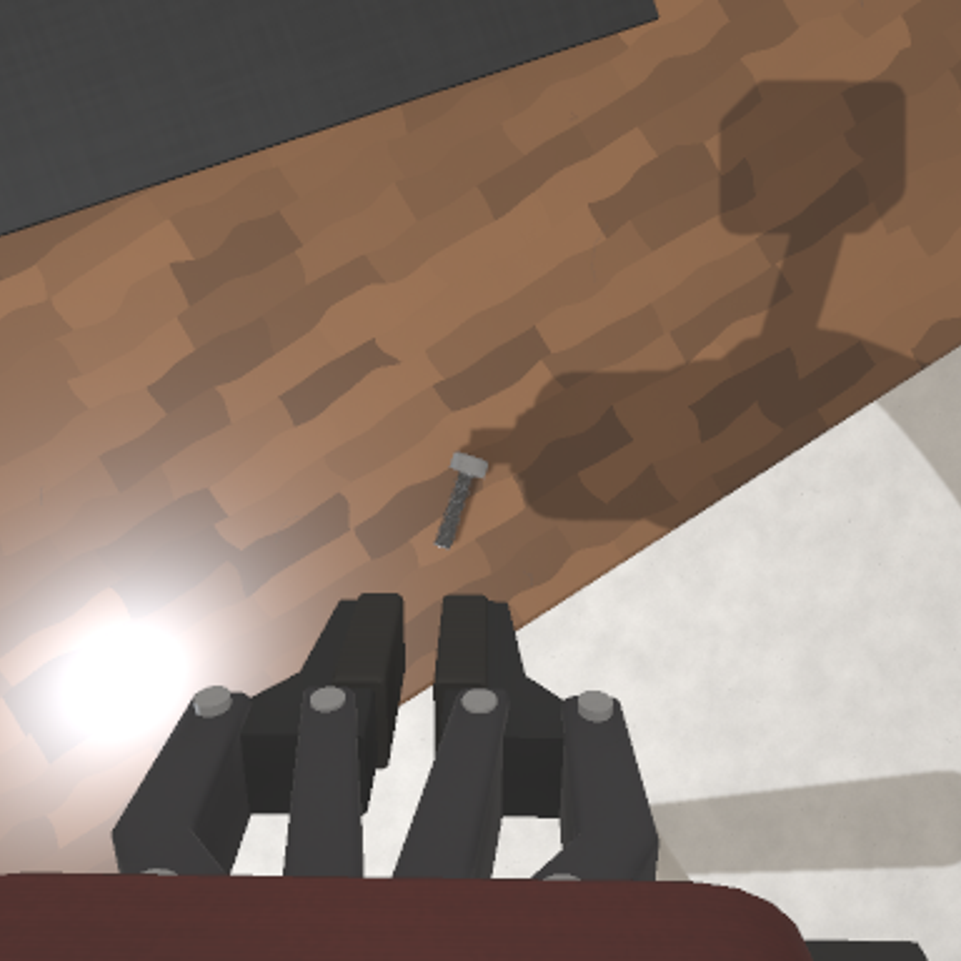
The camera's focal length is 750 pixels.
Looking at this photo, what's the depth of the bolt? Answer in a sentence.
I'd say 0.232m.
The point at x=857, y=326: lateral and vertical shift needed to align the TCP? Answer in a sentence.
Shift it 0.134m to the right and 0.031m up.
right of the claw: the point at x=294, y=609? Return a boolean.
False
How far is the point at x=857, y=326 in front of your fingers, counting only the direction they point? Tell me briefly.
Something like 0.140m.
